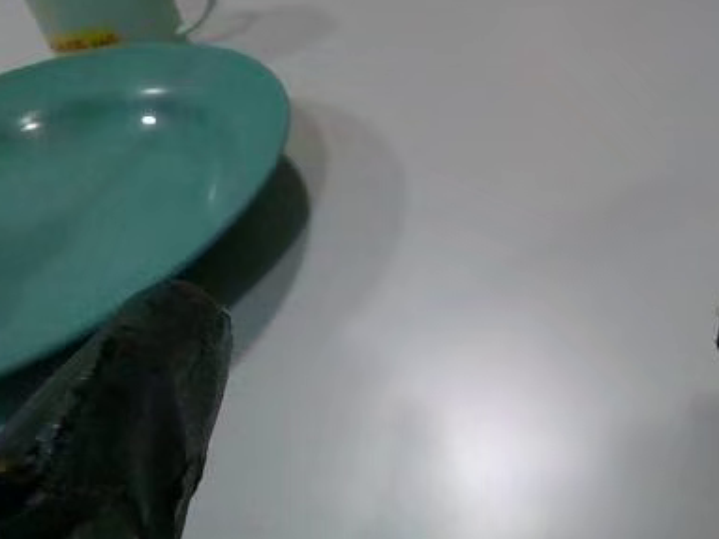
Quick one: the spot at pixel (611, 301) or the spot at pixel (258, 47), which is farther out from the camera? Return JSON. Answer: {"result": "spot at pixel (258, 47)"}
Find the depth of the spot at pixel (588, 408). (Unit: millimetres) Return JSON. Answer: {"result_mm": 192}
I wonder if the spot at pixel (500, 307) is further away from the camera than the spot at pixel (51, 265). Return JSON. Answer: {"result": false}
Camera distance of the spot at pixel (27, 479) in millimetres? Return JSON. Answer: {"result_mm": 63}
what is distance of the spot at pixel (519, 102) to the camera
(Unit: millimetres) Return JSON. Answer: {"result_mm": 313}
How far would I have to move to get from the spot at pixel (611, 301) to the spot at pixel (519, 102) in a straight line in millimetres? Return JSON. Answer: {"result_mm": 124}
Roughly how far is the spot at pixel (588, 408) from the spot at pixel (500, 307) in the actual scene in millimetres? Return JSON. Answer: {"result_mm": 46}
